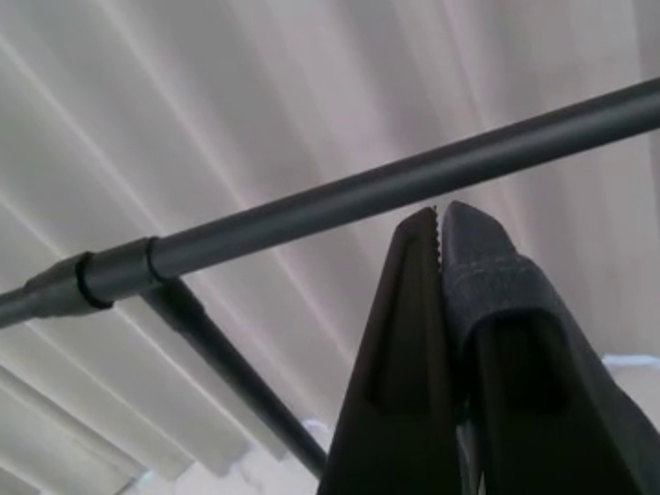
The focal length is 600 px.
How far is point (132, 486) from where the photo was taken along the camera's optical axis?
67.14 inches

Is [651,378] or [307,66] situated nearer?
[307,66]

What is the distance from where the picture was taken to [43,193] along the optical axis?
1.047 m

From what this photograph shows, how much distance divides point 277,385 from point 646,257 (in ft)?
2.861

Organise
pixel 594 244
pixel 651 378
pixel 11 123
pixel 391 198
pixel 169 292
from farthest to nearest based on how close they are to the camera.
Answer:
pixel 651 378 > pixel 594 244 > pixel 11 123 > pixel 169 292 > pixel 391 198

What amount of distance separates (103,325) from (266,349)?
1.119ft

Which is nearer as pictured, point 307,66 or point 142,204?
point 307,66

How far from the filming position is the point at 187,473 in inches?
65.24

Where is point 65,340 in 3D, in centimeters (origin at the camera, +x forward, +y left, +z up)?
(127.1, 53.7, -19.0)

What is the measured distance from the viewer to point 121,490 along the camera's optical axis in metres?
1.707

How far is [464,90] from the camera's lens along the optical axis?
0.903 meters

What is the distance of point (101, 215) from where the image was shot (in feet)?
3.596

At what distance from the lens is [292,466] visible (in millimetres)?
1537

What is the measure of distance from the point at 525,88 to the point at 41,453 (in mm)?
1463

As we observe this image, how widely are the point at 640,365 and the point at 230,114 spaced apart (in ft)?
3.448

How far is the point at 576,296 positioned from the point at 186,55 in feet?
2.845

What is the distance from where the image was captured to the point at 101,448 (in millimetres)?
1594

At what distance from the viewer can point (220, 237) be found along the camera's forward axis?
34.0 cm

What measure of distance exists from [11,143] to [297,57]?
477mm

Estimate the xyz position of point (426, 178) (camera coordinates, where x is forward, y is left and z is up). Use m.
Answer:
(0.312, -0.051, 0.036)

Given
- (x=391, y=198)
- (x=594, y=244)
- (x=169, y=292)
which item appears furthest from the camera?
(x=594, y=244)

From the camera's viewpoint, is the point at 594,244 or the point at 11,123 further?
the point at 594,244

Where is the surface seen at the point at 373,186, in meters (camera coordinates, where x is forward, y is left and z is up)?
(0.318, -0.023, 0.033)
